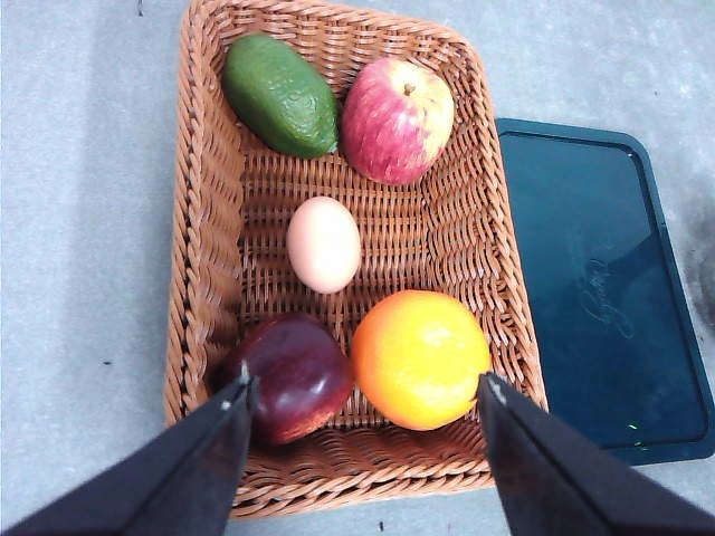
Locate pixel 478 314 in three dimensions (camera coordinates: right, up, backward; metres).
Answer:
(0.067, -0.030, -0.319)

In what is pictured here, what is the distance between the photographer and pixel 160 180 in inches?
12.90

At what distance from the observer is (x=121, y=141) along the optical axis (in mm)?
329

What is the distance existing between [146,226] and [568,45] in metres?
0.411

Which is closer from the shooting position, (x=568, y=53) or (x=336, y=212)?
(x=336, y=212)

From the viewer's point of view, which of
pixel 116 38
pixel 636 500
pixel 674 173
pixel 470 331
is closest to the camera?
pixel 636 500

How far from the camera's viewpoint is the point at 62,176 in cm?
31.1

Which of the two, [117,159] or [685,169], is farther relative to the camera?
[685,169]

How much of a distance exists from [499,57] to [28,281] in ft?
1.308

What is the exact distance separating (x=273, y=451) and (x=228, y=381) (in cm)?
4.7

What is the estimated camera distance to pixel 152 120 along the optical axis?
0.340 metres

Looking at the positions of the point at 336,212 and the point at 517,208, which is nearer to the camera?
the point at 336,212

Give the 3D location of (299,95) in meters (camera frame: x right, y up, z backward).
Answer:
(-0.043, 0.103, -0.305)

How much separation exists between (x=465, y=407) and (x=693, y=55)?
0.493 metres

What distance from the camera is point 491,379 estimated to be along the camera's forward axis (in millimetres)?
120

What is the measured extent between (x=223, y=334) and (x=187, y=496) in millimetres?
198

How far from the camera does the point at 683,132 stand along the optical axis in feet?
1.606

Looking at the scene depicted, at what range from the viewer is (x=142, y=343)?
29.4 cm

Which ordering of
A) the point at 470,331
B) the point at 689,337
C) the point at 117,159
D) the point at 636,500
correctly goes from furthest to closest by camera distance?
the point at 689,337, the point at 117,159, the point at 470,331, the point at 636,500

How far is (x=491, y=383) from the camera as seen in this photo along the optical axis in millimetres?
118

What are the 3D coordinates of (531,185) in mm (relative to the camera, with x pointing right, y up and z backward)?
(129, 66, -411)

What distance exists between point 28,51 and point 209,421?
0.345 metres

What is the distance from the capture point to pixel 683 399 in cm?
38.6
